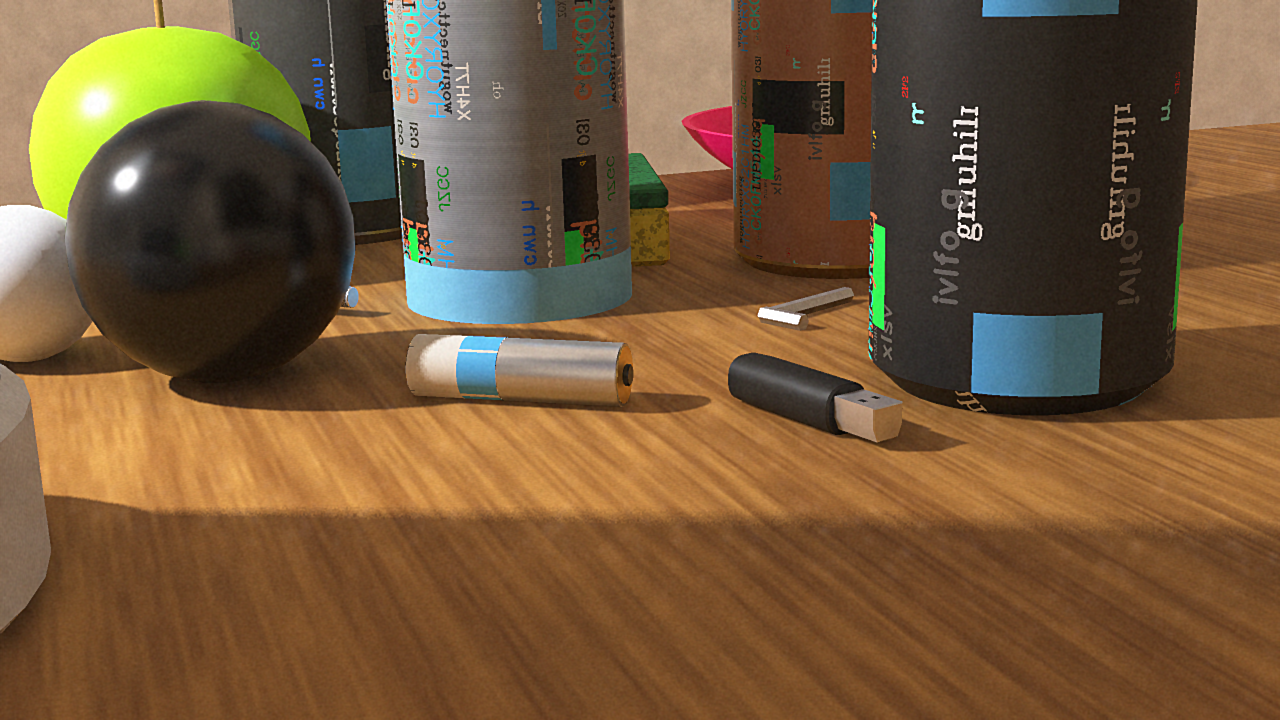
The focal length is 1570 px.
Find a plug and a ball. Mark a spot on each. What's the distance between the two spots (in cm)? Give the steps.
Plug: pixel (813, 397), depth ~ 32.6 cm
Ball: pixel (210, 241), depth ~ 34.2 cm
Gap in the image plane ~ 13.4 cm
Depth gap = 34.2 - 32.6 = 1.6 cm
Distance = sqrt(gap in the image plane**2 + depth gap**2) = sqrt(13.4**2 + 1.6**2) = 13.5 cm
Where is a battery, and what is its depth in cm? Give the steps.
Location: (520, 369)
Edges: (406, 363), (632, 375)
Span in the image = sqrt((632 - 406)**2 + (375 - 363)**2) = 226 px
Physical span ~ 5.2 cm
Distance = focal length * physical span / span in the image = 1570 * 5.2 / 226 = 36.1 cm
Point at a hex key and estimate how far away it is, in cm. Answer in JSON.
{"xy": [802, 307], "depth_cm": 42.6}
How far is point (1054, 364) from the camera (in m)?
0.33
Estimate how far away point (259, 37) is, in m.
0.53
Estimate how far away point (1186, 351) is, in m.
0.38
